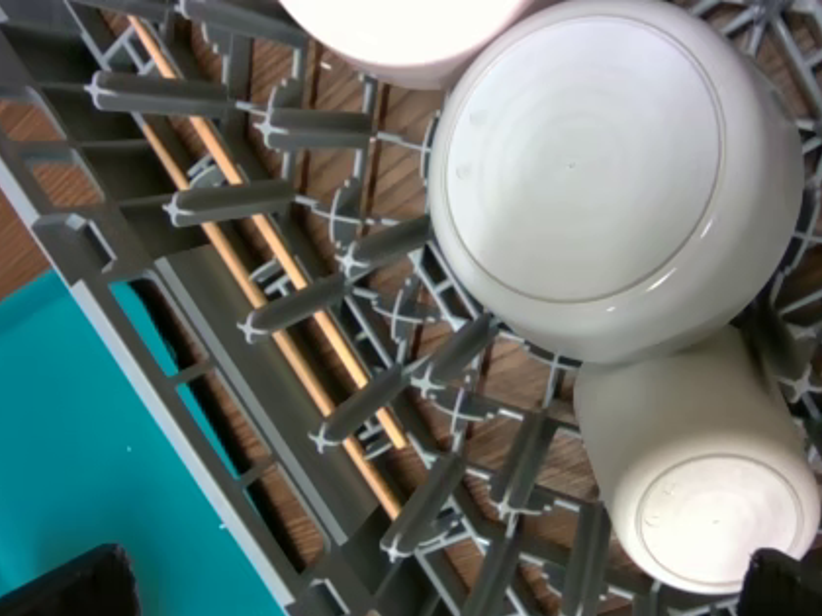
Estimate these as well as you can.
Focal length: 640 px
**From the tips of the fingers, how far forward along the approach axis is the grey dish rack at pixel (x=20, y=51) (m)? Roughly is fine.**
0.24 m

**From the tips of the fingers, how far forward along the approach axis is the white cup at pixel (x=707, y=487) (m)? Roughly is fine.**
0.07 m

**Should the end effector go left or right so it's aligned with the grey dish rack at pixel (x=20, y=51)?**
left

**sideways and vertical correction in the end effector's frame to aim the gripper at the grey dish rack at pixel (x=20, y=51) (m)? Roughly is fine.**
left by 0.19 m; up by 0.08 m

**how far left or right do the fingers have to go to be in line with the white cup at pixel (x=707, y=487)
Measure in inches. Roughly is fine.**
right by 3 in

